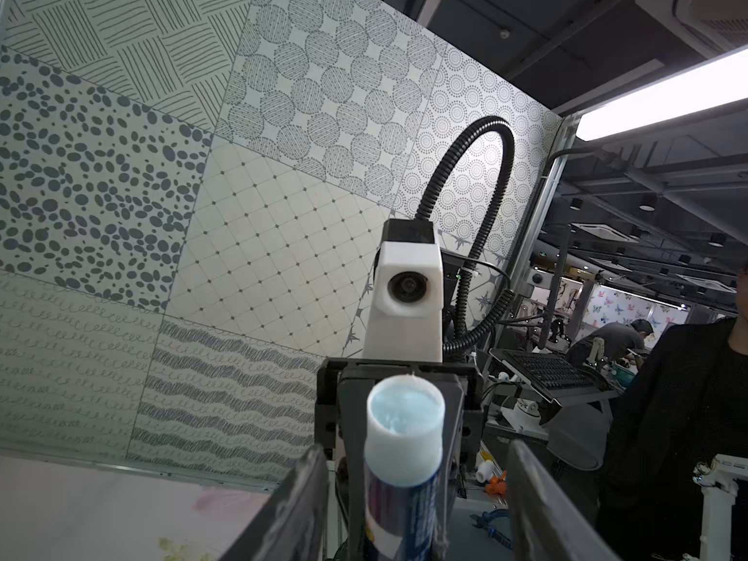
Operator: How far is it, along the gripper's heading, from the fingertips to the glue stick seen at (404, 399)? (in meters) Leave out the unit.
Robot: 0.013
